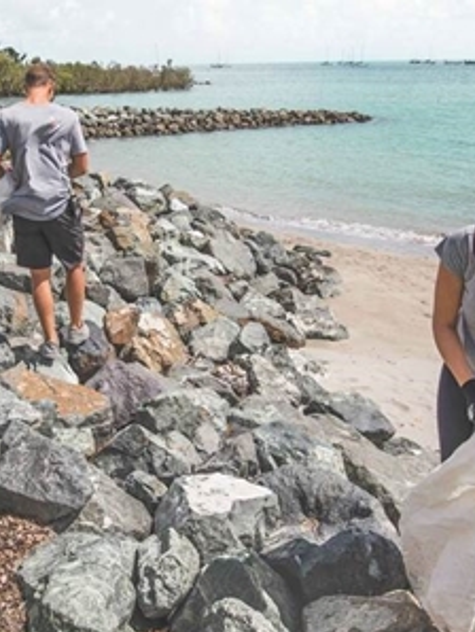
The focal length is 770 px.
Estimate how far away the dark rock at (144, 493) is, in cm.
446.7
